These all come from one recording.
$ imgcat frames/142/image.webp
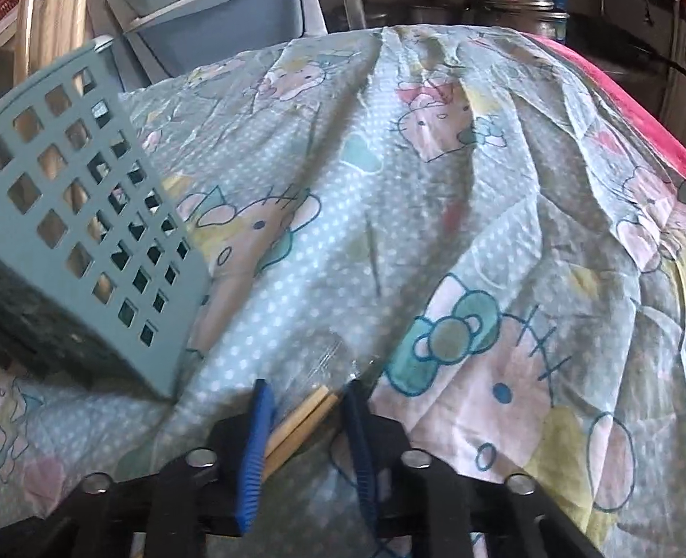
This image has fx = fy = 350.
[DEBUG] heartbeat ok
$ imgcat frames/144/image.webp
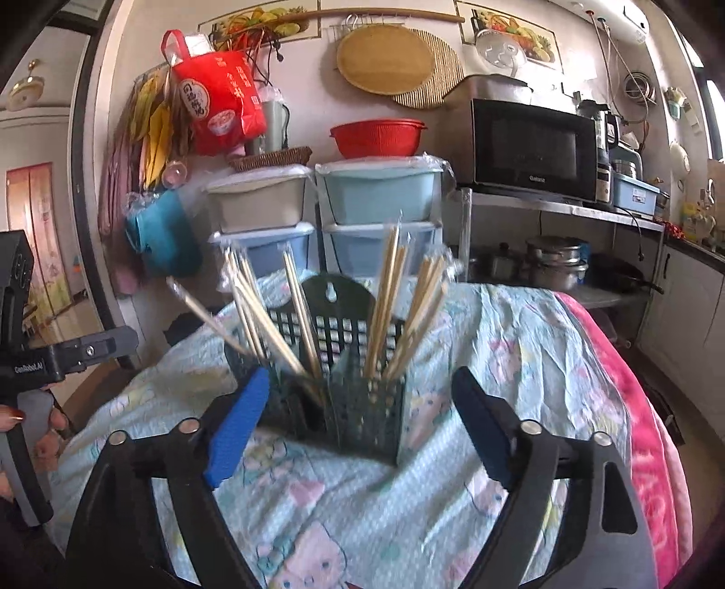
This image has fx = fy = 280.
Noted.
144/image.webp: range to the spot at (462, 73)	0.783 m
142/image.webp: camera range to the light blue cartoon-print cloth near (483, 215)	0.146 m
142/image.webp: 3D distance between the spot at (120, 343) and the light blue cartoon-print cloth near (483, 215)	0.152 m
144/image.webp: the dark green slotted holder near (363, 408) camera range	0.218 m
